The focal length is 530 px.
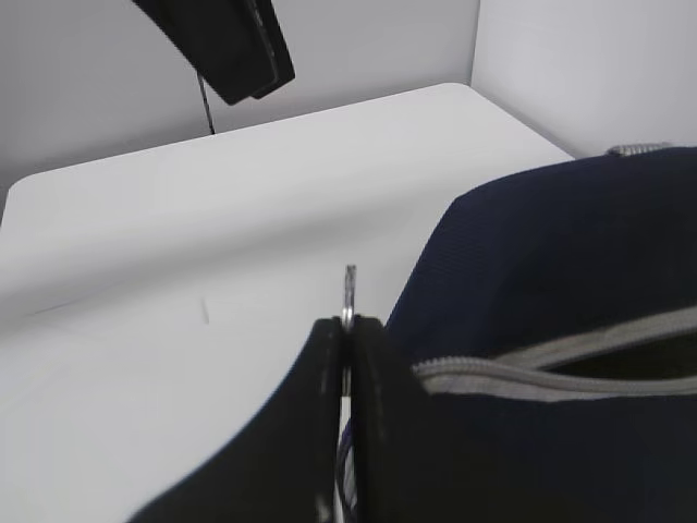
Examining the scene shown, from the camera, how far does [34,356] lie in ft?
1.434

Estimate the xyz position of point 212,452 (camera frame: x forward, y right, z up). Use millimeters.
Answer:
(360, -93, -141)

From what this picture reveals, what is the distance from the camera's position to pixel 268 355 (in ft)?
1.382

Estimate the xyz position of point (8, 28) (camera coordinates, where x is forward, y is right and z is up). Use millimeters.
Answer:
(600, -383, 237)

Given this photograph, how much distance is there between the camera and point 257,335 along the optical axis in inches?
17.29

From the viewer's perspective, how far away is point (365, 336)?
4.12 inches

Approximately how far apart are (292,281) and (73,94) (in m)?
0.403

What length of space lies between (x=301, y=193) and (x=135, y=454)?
0.325 meters

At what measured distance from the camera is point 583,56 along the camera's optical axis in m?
0.621

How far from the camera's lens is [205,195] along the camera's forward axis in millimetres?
611

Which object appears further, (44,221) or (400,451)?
(44,221)

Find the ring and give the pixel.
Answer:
(351, 281)

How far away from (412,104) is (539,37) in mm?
187

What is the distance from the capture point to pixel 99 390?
407 mm

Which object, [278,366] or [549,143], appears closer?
[278,366]

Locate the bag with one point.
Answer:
(567, 250)

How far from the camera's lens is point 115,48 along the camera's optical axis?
2.137 feet

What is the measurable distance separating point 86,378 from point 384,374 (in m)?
0.397
